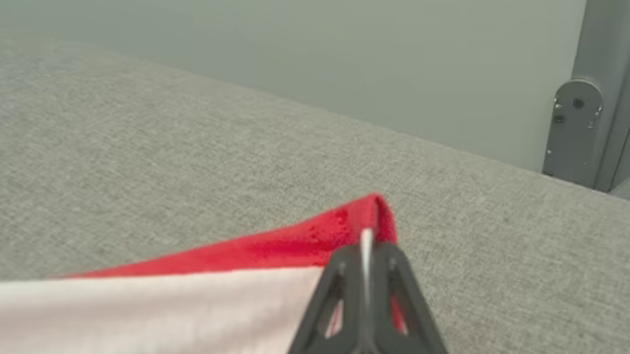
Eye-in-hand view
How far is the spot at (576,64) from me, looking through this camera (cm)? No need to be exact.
42 cm.
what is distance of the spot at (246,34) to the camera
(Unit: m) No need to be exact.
0.56 m.
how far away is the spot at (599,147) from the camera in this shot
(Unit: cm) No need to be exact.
43 cm.
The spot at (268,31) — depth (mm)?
544 mm.
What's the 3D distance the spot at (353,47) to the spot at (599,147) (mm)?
215 mm.
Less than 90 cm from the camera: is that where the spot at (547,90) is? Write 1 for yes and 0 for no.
1
